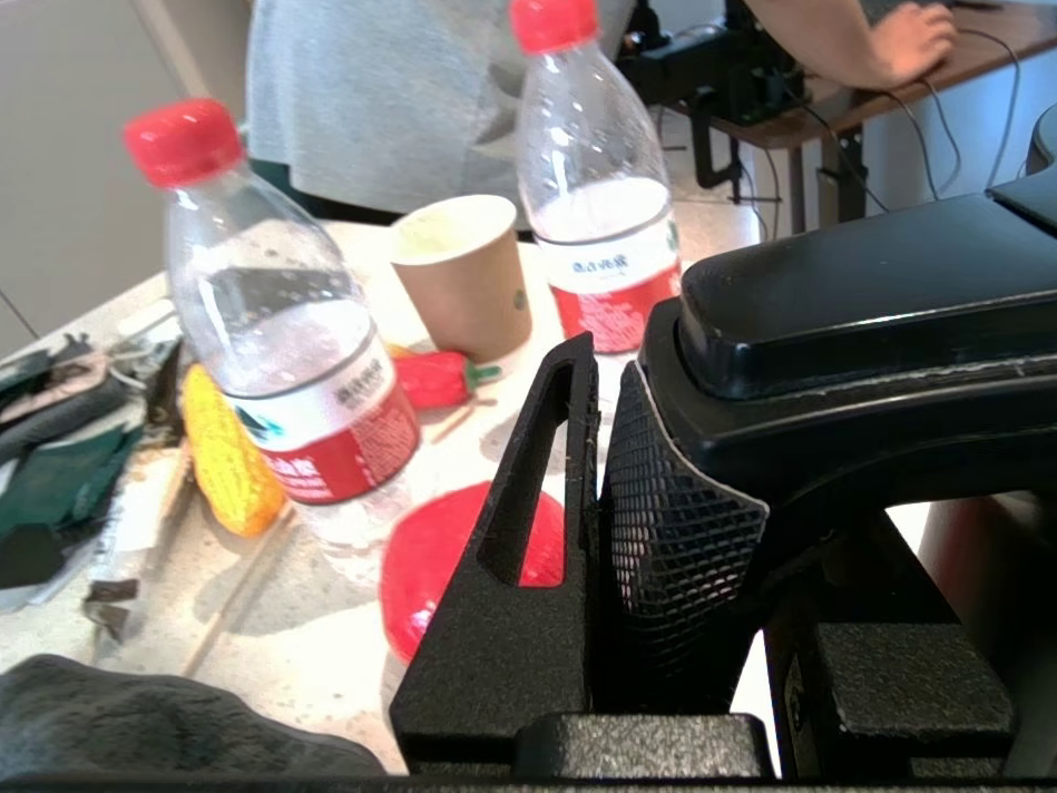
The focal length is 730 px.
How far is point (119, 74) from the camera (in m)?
1.556
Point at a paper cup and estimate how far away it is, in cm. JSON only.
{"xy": [460, 276], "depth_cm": 40.0}
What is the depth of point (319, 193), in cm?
76.4
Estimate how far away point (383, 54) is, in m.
0.665
